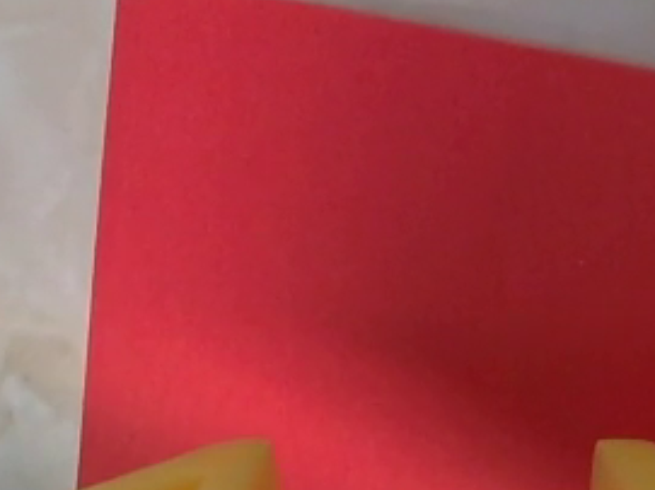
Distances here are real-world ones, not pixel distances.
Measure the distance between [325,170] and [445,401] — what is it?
3.1cm

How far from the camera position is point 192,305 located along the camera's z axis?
132 mm

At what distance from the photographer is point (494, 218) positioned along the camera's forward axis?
0.349ft

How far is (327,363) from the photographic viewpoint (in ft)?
0.401

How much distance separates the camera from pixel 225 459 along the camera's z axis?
3.46 inches

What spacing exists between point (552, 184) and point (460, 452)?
0.034 m

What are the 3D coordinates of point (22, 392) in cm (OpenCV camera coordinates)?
(-4.6, 2.2, 15.3)

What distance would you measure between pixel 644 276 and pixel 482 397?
0.024 metres

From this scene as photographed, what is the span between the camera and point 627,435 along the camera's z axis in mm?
103

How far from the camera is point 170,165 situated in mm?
130

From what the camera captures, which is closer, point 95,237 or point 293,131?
point 293,131

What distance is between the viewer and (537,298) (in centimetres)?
10.5

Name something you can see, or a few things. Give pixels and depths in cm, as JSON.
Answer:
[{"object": "red paper", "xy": [479, 261], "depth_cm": 10.8}]

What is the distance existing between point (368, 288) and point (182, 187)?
3.0cm

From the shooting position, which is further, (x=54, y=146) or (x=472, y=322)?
(x=54, y=146)

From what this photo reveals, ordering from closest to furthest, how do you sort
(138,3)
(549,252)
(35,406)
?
(549,252) < (138,3) < (35,406)

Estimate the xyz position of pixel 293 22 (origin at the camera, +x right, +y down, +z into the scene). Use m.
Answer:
(-0.004, -0.027, 0.116)

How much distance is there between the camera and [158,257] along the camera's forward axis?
134 millimetres
